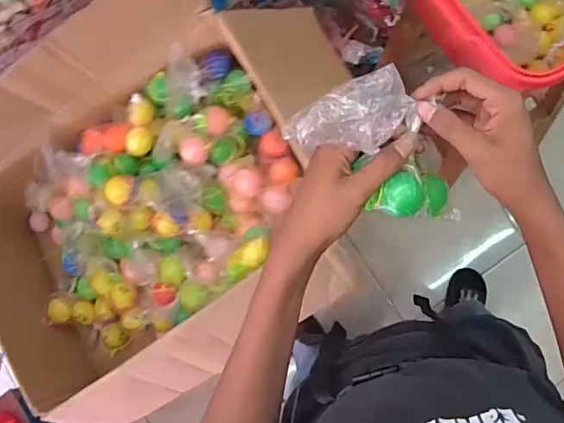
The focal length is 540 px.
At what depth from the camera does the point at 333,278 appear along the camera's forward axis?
0.644 metres

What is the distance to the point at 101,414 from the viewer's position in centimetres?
62.3

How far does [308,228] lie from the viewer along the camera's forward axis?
420 millimetres

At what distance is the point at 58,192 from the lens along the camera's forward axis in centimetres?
70.3

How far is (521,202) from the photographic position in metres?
0.379

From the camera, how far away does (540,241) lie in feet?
1.250

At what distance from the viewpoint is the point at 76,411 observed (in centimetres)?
61.0

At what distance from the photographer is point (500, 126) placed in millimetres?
370

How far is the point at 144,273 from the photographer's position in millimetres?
707
